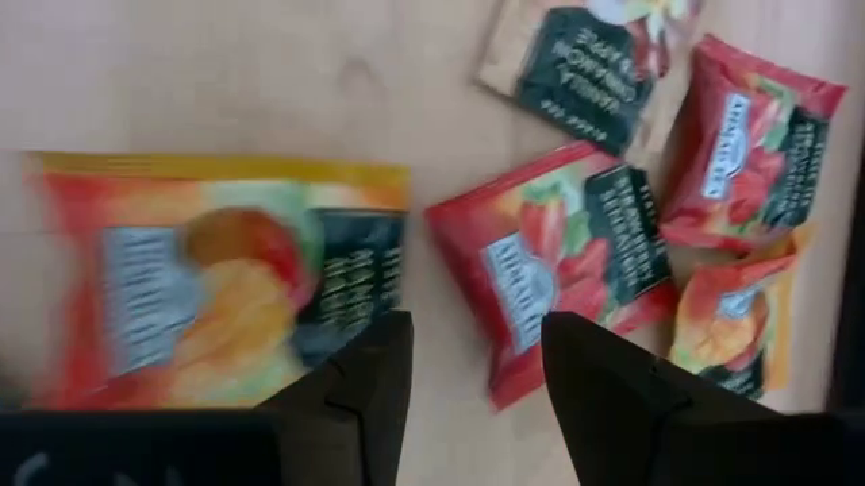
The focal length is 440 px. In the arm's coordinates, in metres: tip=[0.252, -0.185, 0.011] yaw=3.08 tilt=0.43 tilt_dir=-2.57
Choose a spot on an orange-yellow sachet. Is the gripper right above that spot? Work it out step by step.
Orange-yellow sachet: at (223, 276)
Where the gripper would land: (452, 304)
Offset right in the image ≈ -0.058 m
Offset up in the image ≈ 0.012 m
Image right, in the arm's axes = (cos(yaw), sin(yaw)) = (cos(3.08), sin(3.08)) = (-0.998, 0.062)
Image up, in the arm's axes = (-sin(yaw), cos(yaw)) = (-0.062, -0.998)
Move = offset right × image right + offset up × image up = -0.058 × (-0.998, 0.062) + 0.012 × (-0.062, -0.998) = (0.057, -0.016) m
Target = tip + move = (0.252, -0.185) + (0.057, -0.016) = (0.309, -0.201) m
Length of the move = √(0.057² + (-0.016)²) = 0.059 m
Lined up (within 0.02 m)? 0.059 ≥ 0.02, so no
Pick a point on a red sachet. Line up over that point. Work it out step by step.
Red sachet: at (575, 262)
Where the gripper would land: (452, 304)
Offset right in the image ≈ 0.037 m
Offset up in the image ≈ 0.010 m
Image right, in the arm's axes = (cos(yaw), sin(yaw)) = (cos(3.08), sin(3.08)) = (-0.998, 0.062)
Image up, in the arm's axes = (-sin(yaw), cos(yaw)) = (-0.062, -0.998)
Move = offset right × image right + offset up × image up = 0.037 × (-0.998, 0.062) + 0.010 × (-0.062, -0.998) = (-0.038, -0.008) m
Target = tip + move = (0.252, -0.185) + (-0.038, -0.008) = (0.214, -0.193) m
Length of the move = √((-0.038)² + (-0.008)²) = 0.039 m
Lined up to begin with (within 0.02 m)? 0.039 ≥ 0.02, so no
